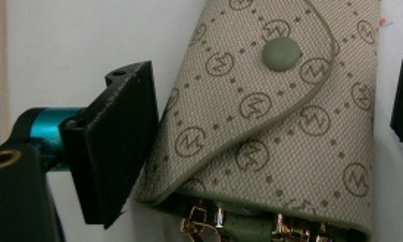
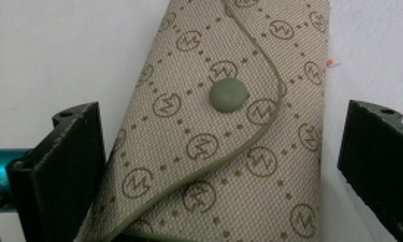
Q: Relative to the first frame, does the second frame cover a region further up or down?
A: Up
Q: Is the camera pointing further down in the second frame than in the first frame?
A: No
